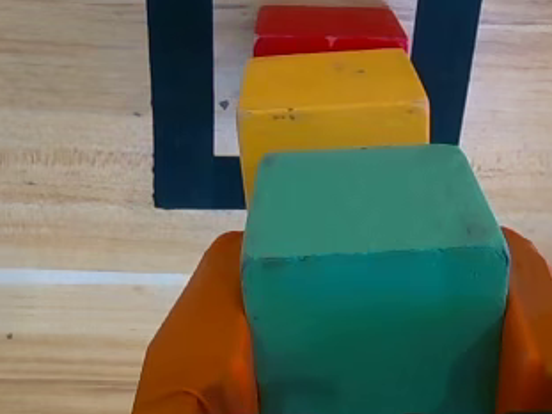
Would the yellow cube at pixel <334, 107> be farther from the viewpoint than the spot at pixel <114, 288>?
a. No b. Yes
a
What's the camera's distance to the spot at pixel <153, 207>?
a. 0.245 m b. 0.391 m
a
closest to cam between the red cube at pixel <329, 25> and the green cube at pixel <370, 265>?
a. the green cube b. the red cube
a
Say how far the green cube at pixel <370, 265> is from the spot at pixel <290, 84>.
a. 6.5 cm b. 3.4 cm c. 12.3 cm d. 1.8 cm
a
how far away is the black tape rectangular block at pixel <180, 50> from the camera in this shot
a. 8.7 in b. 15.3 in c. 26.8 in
a
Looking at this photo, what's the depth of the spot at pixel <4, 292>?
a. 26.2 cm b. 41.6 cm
a
